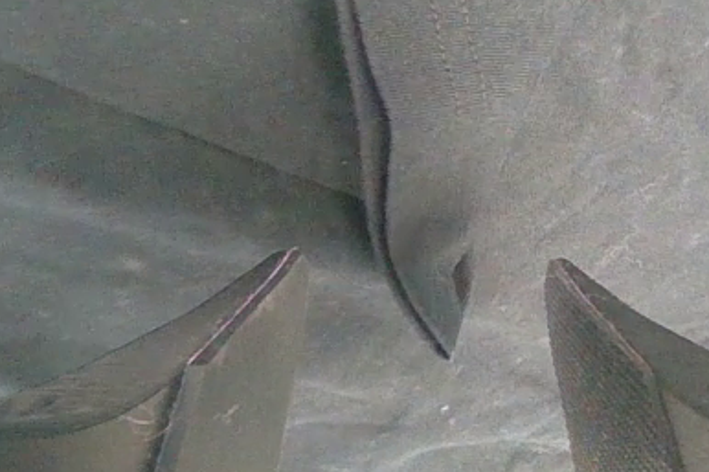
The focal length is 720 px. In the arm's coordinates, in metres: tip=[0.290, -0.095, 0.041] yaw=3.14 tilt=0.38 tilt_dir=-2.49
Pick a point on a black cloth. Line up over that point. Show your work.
Black cloth: at (663, 13)
Spot straight below the gripper: (396, 214)
Gap right in the image ≈ 0.066 m
Gap up in the image ≈ 0.036 m
Image right, in the arm's axes = (cos(yaw), sin(yaw)) = (cos(3.14), sin(3.14)) = (-1.000, 0.002)
Image up, in the arm's axes = (-sin(yaw), cos(yaw)) = (-0.002, -1.000)
Move = gap right × image right + gap up × image up = 0.066 × (-1.000, 0.002) + 0.036 × (-0.002, -1.000) = (-0.066, -0.036) m
New position = tip + move = (0.290, -0.095) + (-0.066, -0.036) = (0.224, -0.131) m
Distance to move = √((-0.066)² + (-0.036)²) = 0.075 m
Already lined up (within 0.02 m)? 0.075 ≥ 0.02, so no
